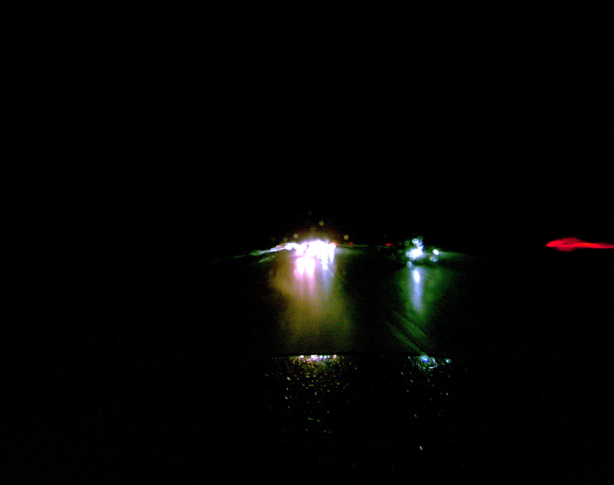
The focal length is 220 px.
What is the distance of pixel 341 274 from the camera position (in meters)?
11.3

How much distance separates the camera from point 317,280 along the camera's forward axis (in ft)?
31.5

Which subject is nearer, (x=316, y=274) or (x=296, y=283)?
(x=296, y=283)

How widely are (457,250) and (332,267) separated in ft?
45.4

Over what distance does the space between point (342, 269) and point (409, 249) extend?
20.8 feet

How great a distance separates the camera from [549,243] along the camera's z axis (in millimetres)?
27459

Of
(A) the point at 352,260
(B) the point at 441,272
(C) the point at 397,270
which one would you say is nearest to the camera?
(B) the point at 441,272

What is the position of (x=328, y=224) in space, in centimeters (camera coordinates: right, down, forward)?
(723, -719, 7660)

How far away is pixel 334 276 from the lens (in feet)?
34.6

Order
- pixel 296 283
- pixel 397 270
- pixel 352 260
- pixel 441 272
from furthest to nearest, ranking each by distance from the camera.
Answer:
pixel 352 260, pixel 397 270, pixel 441 272, pixel 296 283

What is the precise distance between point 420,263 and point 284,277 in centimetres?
974

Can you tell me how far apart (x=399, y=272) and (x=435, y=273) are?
157 centimetres

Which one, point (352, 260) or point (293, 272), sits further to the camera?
point (352, 260)

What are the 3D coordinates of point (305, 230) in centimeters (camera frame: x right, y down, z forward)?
(-109, -500, 7668)

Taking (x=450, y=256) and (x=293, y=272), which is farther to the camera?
(x=450, y=256)

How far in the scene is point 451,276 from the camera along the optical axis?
9612mm

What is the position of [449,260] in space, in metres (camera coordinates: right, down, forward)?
(10.50, 1.16, 16.10)

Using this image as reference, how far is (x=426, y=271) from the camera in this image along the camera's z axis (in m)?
11.3

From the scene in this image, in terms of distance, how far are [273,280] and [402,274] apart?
20.2 feet

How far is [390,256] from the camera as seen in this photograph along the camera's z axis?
686 inches

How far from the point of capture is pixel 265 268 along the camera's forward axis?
15.2 metres

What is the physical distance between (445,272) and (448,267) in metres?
2.40

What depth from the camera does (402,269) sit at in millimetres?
12339
